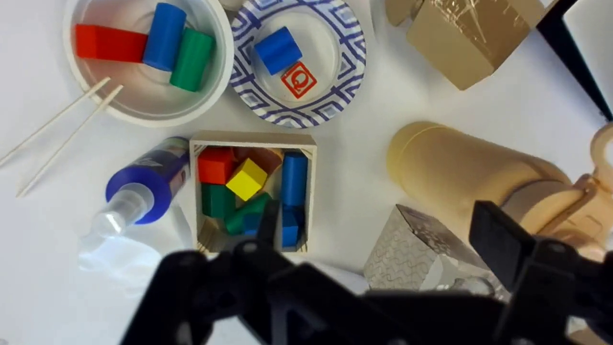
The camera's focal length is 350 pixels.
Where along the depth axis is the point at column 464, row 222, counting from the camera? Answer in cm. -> It's about 29.2 centimetres away.
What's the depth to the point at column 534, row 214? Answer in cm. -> Roughly 23.3 centimetres from the viewpoint.
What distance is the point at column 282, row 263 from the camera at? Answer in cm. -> Looks like 10.7 centimetres.
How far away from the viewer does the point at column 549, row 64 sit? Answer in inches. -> It's roughly 17.3 inches from the lens.
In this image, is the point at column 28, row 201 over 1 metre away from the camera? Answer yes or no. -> no
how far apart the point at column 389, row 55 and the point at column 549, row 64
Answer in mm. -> The distance is about 206 millimetres.
